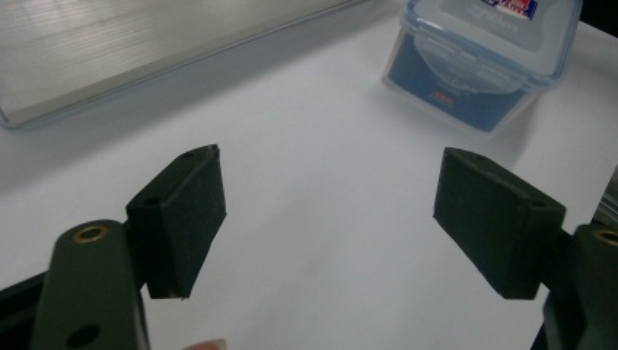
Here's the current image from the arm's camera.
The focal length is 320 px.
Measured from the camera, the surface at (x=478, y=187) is nine centimetres away.
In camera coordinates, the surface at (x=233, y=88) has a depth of twenty-six centimetres.
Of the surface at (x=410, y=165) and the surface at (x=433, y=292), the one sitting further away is the surface at (x=410, y=165).
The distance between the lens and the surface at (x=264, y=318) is sixteen centimetres.
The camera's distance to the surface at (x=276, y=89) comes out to twenty-seven centimetres.
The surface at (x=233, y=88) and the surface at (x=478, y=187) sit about twenty-one centimetres from each other.
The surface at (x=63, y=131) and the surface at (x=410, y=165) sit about twenty-four centimetres from each other.
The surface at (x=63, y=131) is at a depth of twenty-one centimetres.
